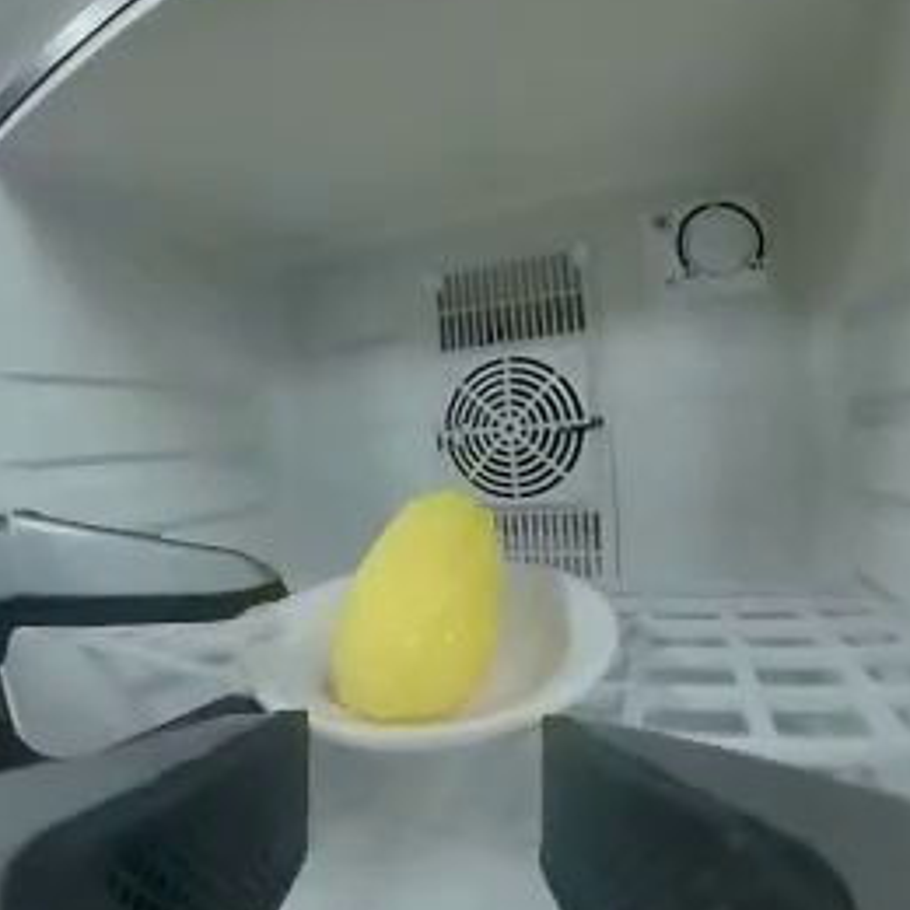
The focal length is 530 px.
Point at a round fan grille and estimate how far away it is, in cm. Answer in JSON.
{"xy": [519, 418], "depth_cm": 29.5}
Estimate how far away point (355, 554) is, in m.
0.35
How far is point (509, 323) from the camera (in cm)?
30.0
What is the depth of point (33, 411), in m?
0.21
